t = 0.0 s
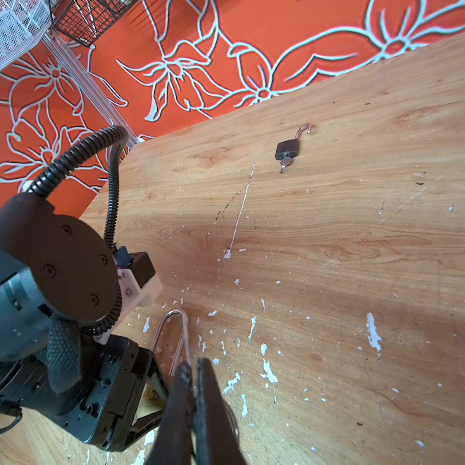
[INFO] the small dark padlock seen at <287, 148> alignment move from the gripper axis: right 14 centimetres, then up 1 centimetre
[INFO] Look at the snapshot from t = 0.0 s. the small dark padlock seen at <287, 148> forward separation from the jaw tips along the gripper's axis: 34 centimetres
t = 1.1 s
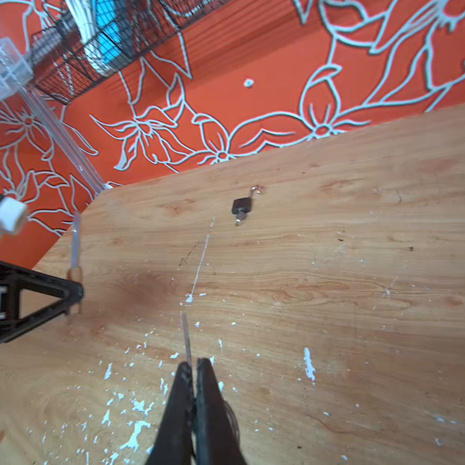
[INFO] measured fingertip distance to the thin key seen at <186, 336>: 23 centimetres
